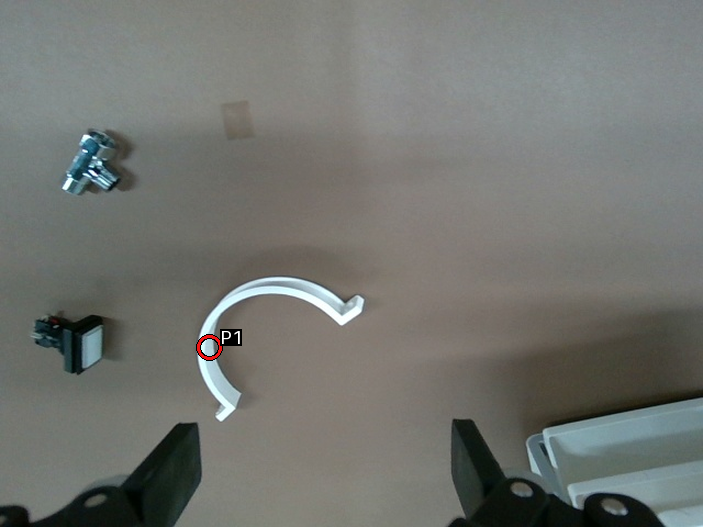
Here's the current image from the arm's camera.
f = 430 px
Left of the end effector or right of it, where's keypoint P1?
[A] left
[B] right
A

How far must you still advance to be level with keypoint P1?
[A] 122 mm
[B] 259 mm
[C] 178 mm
B

